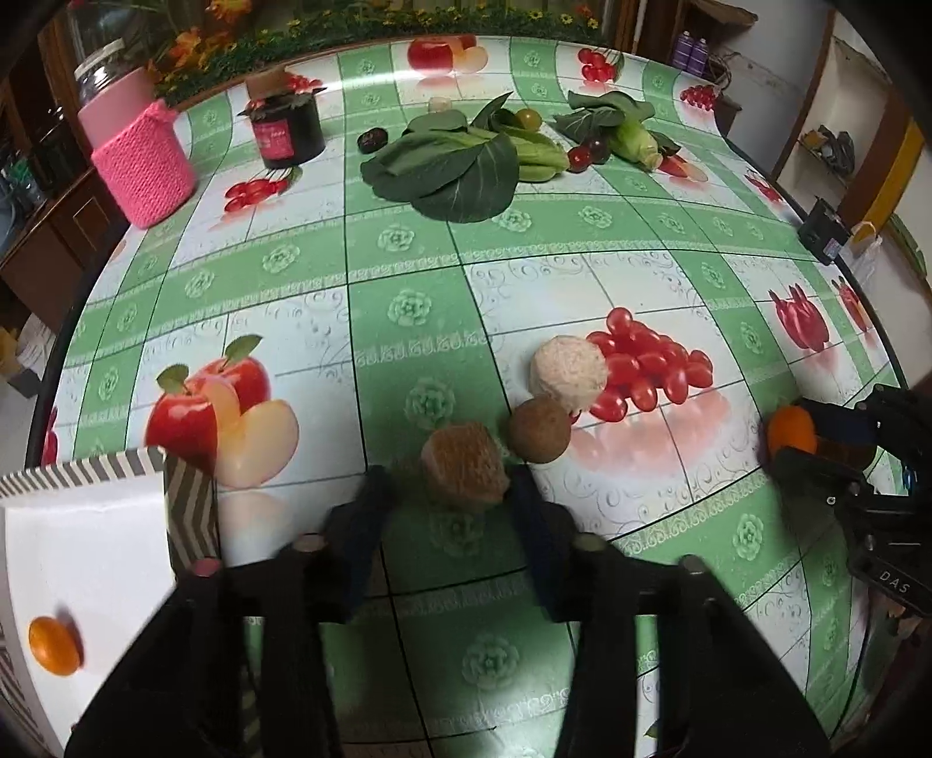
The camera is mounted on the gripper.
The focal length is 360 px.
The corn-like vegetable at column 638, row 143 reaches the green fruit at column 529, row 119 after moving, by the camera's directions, 3.5 inches to the left, 1.2 inches up and 1.1 inches forward.
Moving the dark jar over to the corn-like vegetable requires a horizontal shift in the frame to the right.
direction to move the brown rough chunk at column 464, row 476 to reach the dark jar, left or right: left
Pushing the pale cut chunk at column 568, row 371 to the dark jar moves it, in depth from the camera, farther
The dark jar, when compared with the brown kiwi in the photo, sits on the left.
